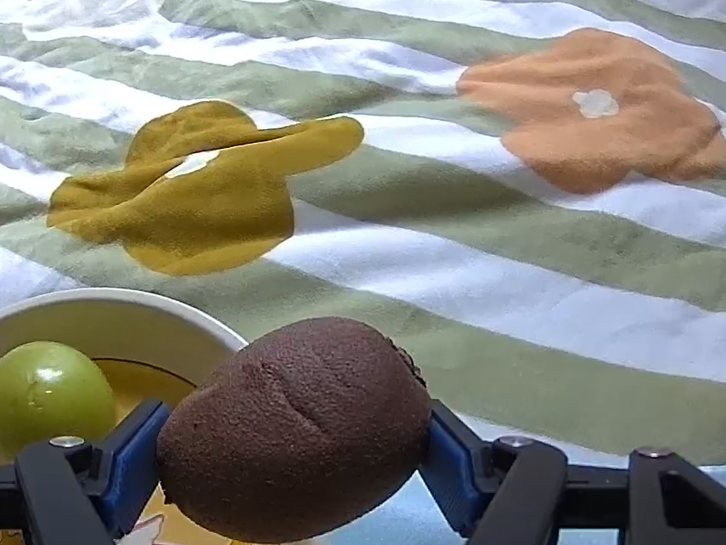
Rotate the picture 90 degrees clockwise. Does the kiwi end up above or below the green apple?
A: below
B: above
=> A
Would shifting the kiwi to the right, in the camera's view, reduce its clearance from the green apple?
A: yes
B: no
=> B
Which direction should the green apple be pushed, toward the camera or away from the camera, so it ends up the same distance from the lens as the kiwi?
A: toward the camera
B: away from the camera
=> A
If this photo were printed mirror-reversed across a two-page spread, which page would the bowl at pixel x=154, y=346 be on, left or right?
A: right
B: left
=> A
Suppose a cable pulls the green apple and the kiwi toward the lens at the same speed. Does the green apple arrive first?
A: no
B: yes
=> A
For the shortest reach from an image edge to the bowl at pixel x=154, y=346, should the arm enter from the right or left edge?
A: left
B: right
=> A
